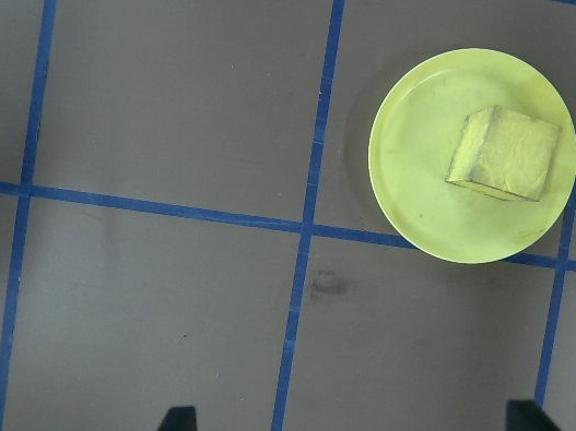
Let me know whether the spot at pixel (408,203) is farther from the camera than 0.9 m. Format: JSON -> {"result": false}
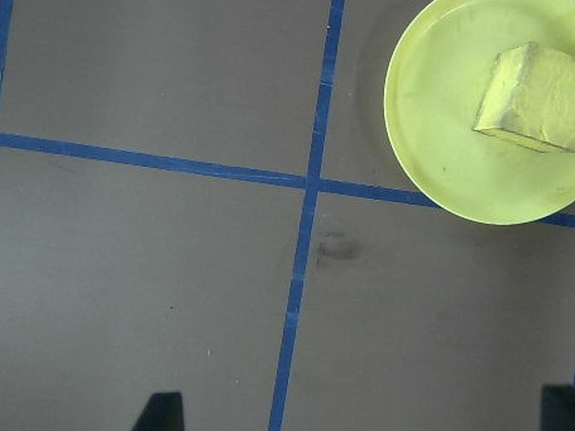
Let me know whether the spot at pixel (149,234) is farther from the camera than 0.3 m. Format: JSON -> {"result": true}
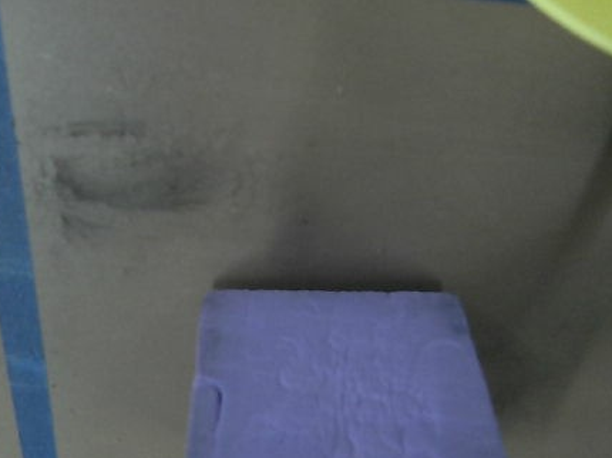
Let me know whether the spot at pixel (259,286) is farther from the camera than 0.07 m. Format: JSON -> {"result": true}
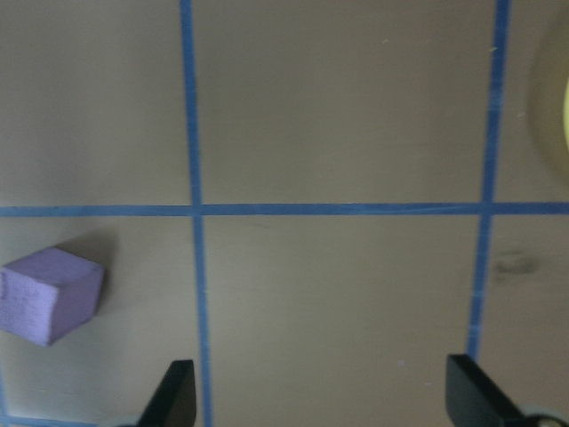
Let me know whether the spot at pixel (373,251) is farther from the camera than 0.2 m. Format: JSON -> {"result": true}
